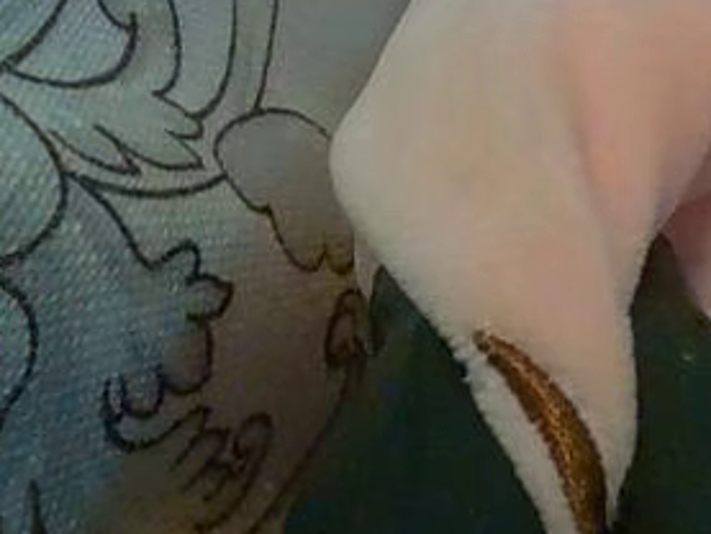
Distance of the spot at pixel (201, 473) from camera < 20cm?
Yes.
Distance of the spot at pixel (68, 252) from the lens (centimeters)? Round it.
About 9cm.
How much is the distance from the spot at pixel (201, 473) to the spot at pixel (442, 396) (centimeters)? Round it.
About 4cm.
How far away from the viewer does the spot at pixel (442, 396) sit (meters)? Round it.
About 0.06m.
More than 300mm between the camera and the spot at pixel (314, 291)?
No.
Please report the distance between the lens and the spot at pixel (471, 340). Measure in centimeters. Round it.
About 7cm.
